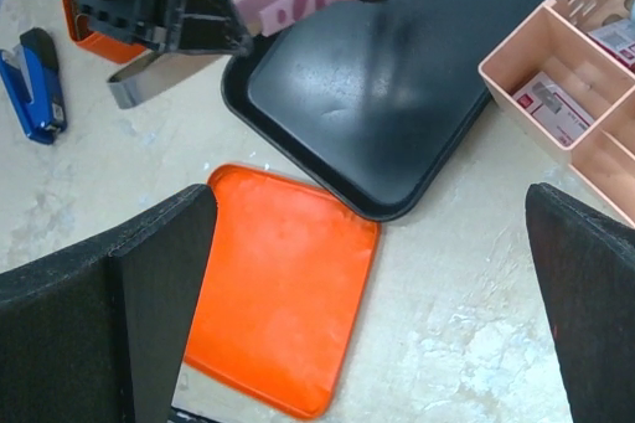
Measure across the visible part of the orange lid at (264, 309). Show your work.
Physical span ≈ 18.9 cm
Opposite edges: (241, 391), (301, 184)
Apparent span = √((301 - 241)² + (391 - 184)²) = 216 px
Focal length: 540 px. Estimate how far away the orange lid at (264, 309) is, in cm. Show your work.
Depth = focal length · physical span / apparent span = 540 · 18.9 / 216 = 47.2 cm
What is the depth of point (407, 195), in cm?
45.8
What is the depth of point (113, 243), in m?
0.10
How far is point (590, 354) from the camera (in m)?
0.11
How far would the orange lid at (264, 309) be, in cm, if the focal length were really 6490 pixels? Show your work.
Depth = focal length · physical span / apparent span = 6490 · 18.9 / 216 = 567.9 cm
